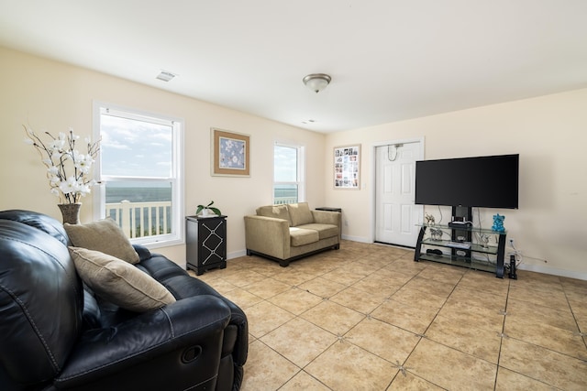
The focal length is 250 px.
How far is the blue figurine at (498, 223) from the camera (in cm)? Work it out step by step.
Edge pixels: (498, 213), (498, 232)
Actual span ≈ 26.2 cm
Span in pixels = 232 - 213 = 19 px
Distance from the camera = focal length × actual span / span in pixels = 250 × 26.2 / 19 = 344.7 cm
